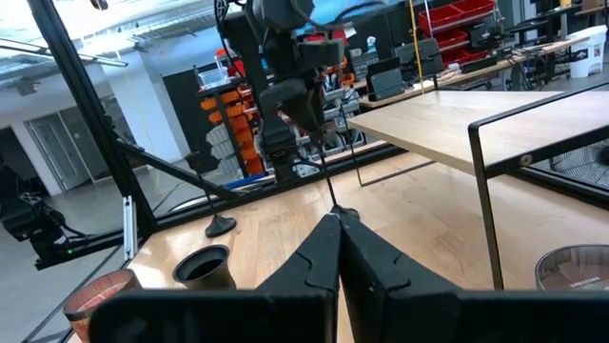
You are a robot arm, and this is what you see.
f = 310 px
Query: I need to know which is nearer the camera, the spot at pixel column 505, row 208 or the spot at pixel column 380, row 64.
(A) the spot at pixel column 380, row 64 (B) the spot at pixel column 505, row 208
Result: B
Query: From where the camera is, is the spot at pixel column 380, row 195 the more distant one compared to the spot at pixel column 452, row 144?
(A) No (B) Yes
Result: B
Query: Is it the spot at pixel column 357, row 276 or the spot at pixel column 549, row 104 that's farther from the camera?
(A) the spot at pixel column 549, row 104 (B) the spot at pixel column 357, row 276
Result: A
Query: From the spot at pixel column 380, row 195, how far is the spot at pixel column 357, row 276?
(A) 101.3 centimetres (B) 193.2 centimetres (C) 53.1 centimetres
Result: C
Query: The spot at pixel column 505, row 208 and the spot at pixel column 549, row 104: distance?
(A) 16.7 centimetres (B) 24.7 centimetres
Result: B
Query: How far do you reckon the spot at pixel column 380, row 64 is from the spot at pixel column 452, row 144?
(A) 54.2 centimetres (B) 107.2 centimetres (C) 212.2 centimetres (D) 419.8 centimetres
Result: C
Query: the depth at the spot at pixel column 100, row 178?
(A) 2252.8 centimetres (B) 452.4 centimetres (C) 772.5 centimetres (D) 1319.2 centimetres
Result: B
